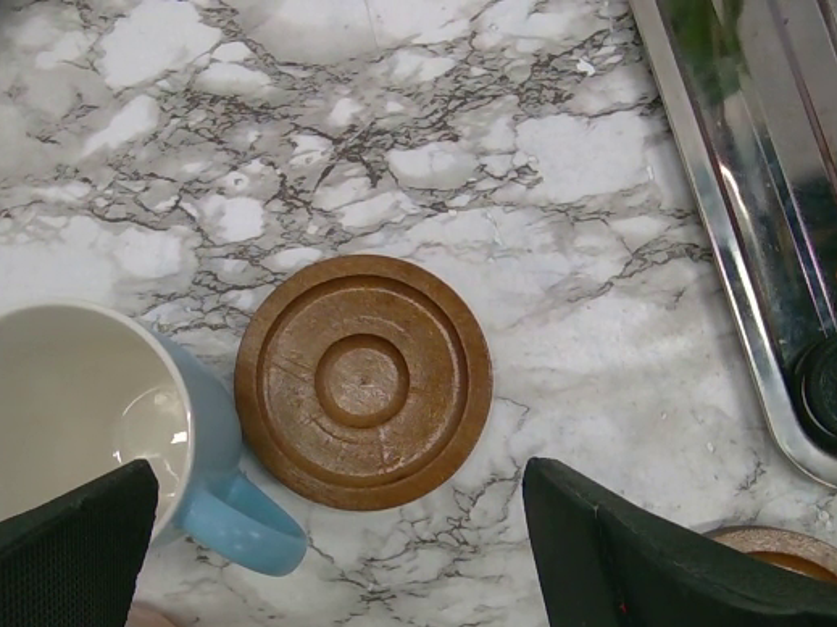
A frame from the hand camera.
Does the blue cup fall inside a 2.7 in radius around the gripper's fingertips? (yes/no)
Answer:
no
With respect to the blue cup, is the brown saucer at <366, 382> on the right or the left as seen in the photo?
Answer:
right
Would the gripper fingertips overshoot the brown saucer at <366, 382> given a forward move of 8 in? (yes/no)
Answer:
yes
